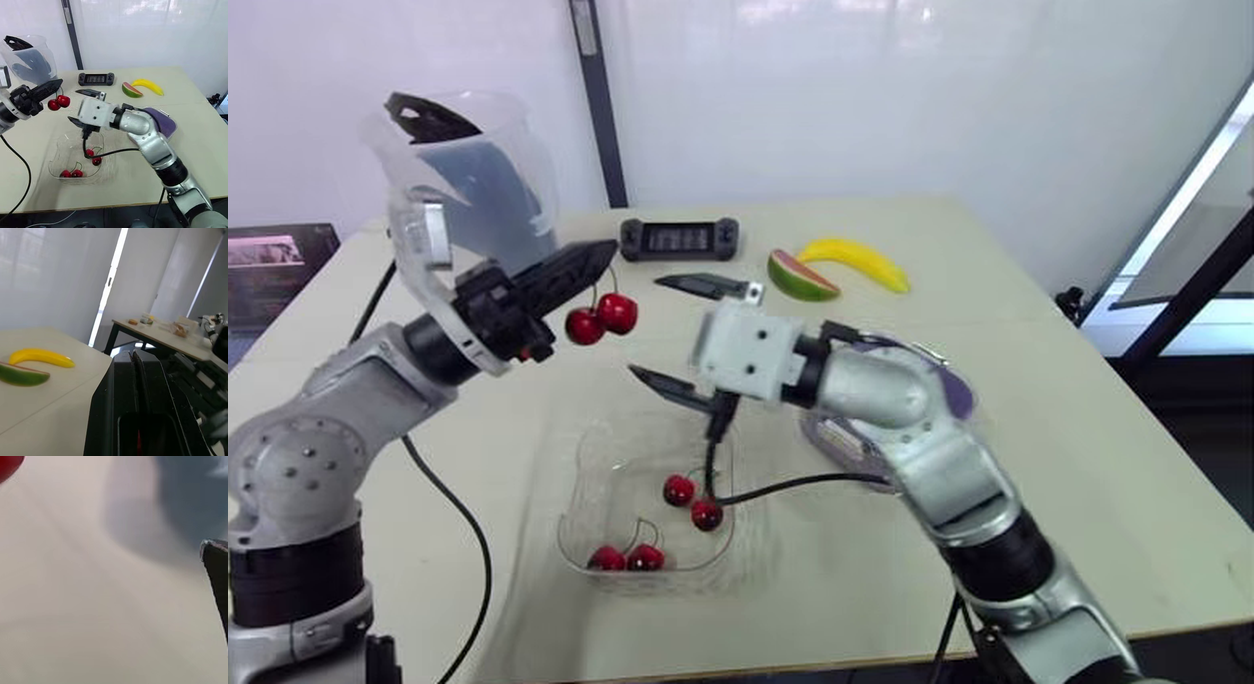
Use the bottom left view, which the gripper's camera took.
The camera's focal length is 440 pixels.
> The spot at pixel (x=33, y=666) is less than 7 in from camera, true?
no
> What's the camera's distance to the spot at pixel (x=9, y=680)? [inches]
12.9
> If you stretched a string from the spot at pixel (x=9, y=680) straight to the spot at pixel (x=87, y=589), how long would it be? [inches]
5.4
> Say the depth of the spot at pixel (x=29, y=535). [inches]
19.1
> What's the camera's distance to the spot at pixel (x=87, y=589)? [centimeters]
43.8
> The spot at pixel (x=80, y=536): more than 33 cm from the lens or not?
yes
